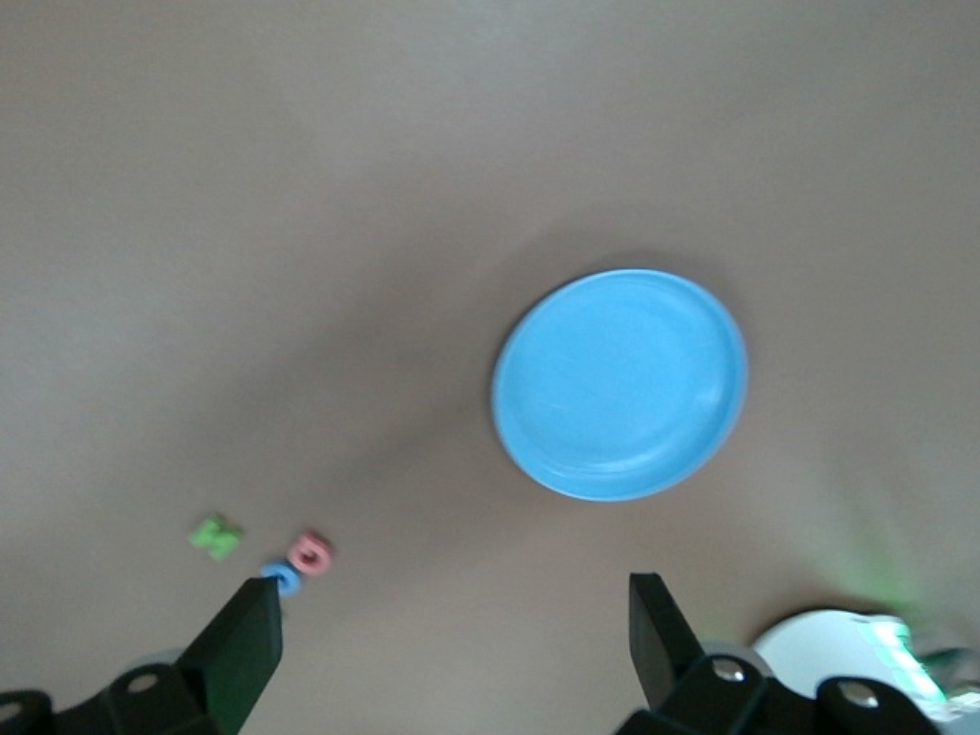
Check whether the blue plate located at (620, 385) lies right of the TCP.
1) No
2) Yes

2) Yes

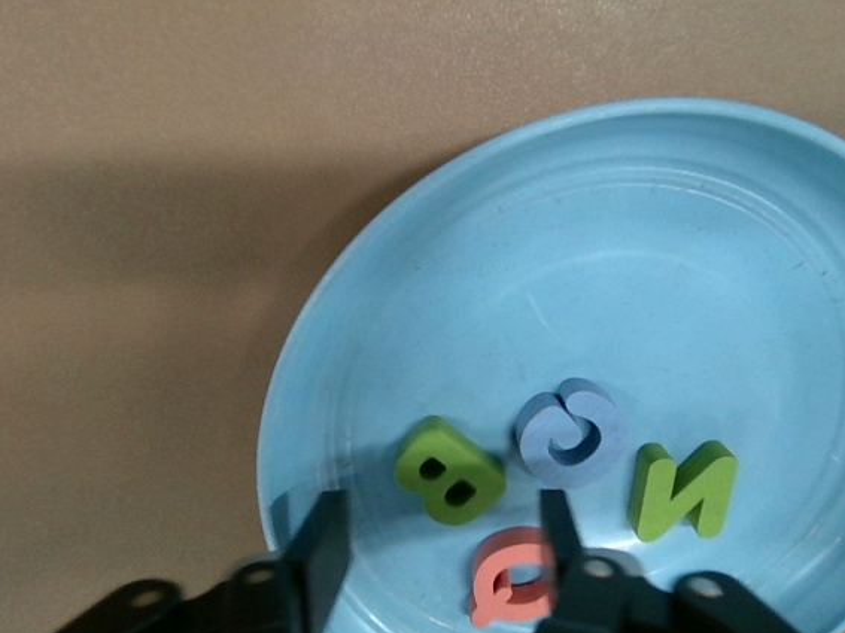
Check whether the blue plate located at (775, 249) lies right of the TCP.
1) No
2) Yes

2) Yes

